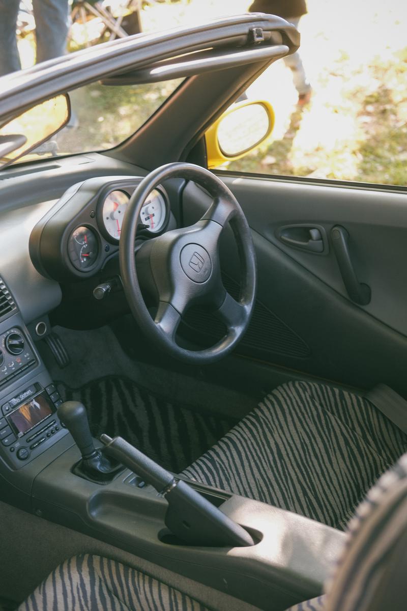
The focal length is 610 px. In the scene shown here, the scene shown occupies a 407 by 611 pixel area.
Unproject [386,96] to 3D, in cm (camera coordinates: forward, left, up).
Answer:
(379, -113, 129)

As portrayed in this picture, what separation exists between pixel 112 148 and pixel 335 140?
75.0 inches

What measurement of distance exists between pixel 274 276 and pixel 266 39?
2.42 ft

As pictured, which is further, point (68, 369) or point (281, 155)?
point (281, 155)

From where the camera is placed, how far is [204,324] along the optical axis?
6.91 ft

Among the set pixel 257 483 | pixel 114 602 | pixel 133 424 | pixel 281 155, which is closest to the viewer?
pixel 114 602

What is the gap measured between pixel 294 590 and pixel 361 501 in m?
0.58

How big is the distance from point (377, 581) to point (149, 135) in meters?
1.69

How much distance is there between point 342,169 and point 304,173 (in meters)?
0.21

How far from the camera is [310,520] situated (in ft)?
3.72

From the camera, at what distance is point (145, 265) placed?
1520 mm

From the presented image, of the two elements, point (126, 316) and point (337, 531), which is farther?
point (126, 316)

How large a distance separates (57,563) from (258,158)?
238cm

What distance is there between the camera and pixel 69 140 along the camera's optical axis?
84.0 inches

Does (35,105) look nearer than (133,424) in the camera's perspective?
Yes

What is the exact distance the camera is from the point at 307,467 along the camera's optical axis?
1.59 m

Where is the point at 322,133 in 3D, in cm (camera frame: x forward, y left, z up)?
(364, -71, 102)

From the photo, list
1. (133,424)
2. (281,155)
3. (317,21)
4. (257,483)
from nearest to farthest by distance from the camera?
(257,483) → (133,424) → (281,155) → (317,21)

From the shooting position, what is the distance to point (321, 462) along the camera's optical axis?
161 centimetres

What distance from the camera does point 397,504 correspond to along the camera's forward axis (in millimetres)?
435

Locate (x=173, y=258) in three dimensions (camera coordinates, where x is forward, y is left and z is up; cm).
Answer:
(150, 7, 11)

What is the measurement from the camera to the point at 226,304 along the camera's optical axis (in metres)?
1.62

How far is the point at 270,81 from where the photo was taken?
331 cm
